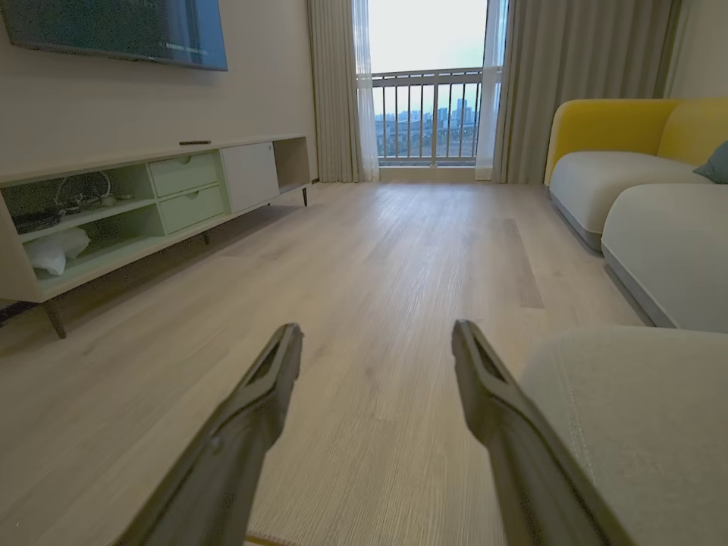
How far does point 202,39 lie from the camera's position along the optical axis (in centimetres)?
198.0

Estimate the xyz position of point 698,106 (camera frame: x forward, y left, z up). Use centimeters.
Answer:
(188.6, -175.8, 87.8)

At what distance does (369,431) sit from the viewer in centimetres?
79.1

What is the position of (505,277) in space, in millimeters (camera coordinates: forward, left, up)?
(1496, -565, -18)

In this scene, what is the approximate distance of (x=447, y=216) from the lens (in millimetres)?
2388

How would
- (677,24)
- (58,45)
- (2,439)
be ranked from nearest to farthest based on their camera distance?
1. (2,439)
2. (58,45)
3. (677,24)

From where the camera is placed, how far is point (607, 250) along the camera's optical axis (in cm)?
143.5

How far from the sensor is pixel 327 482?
2.249 feet

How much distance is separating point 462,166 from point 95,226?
117.92 inches

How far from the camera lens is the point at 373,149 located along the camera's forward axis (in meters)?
3.692

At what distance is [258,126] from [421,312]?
82.28 inches

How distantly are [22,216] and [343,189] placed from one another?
2.486 metres

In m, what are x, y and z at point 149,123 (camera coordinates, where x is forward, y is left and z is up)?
(1.806, 1.024, 0.714)

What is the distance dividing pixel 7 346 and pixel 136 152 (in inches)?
31.18

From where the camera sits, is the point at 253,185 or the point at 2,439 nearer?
the point at 2,439

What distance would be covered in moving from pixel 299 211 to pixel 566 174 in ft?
5.654

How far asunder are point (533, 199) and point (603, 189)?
1.201 metres

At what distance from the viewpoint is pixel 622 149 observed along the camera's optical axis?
2.373m

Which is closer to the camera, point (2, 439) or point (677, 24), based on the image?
point (2, 439)

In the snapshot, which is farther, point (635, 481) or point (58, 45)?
point (58, 45)

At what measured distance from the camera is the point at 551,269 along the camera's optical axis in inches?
60.30

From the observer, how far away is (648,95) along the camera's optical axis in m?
2.966

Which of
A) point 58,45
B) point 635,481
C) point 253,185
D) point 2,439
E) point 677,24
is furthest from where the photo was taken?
point 677,24
